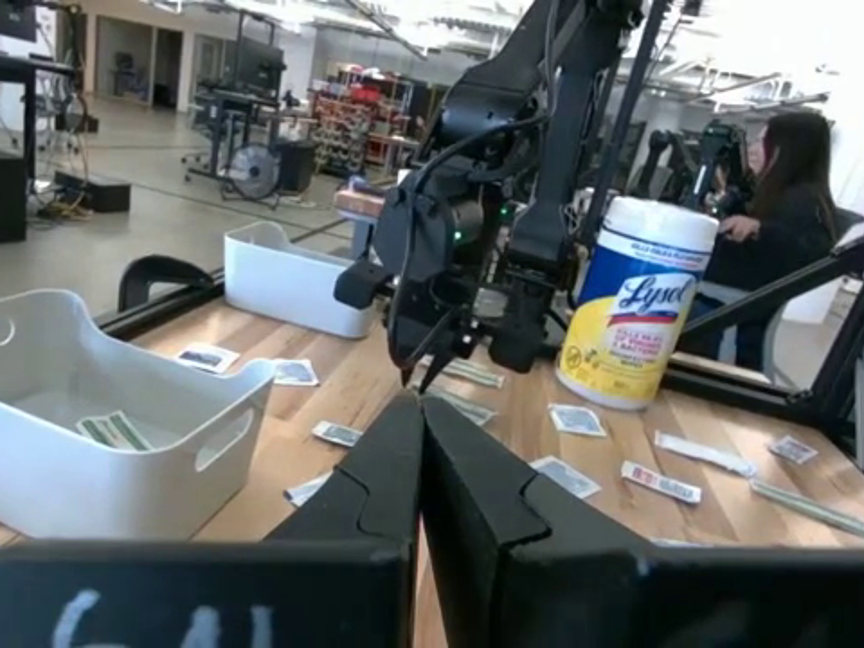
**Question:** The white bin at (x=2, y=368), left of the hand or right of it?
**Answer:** left

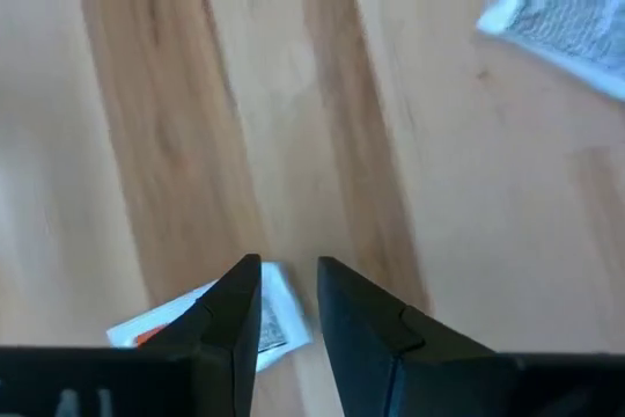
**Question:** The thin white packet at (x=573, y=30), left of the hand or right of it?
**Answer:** right

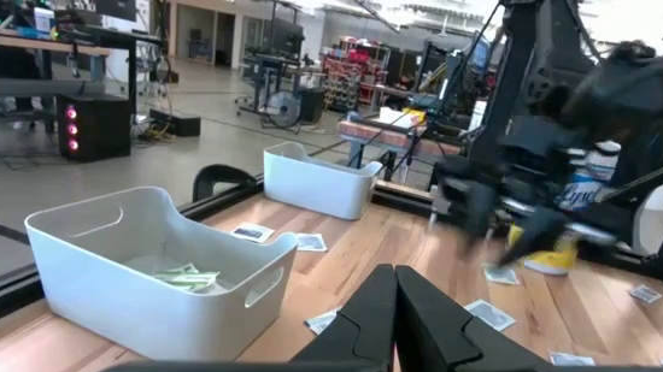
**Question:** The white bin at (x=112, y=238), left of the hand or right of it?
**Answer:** left

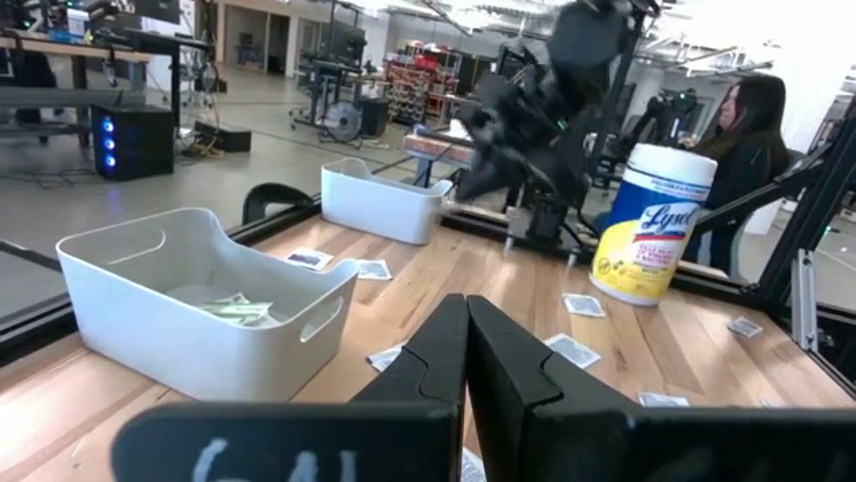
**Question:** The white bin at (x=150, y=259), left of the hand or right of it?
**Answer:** left

